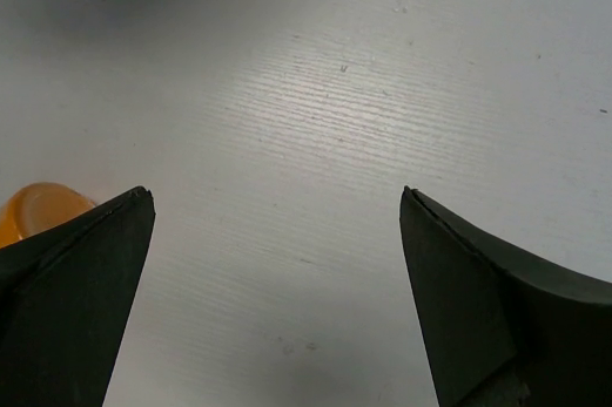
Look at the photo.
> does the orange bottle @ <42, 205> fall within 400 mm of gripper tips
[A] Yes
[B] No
A
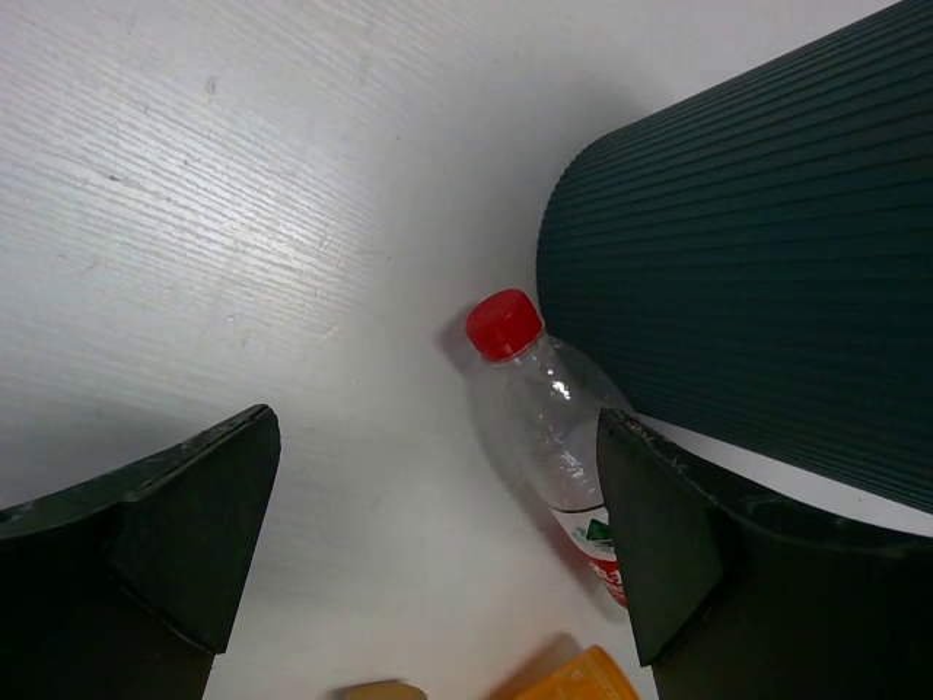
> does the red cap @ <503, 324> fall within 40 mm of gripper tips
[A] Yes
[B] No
B
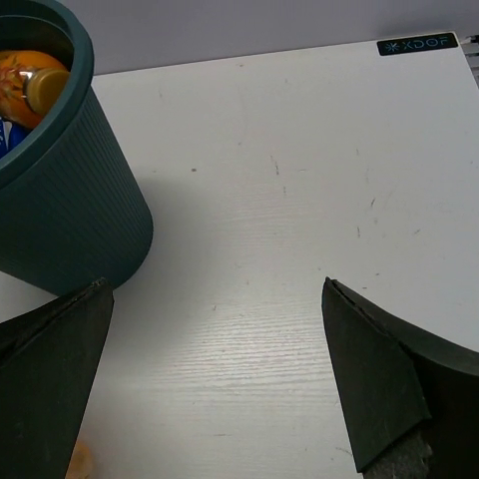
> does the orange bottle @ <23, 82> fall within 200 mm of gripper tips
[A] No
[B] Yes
A
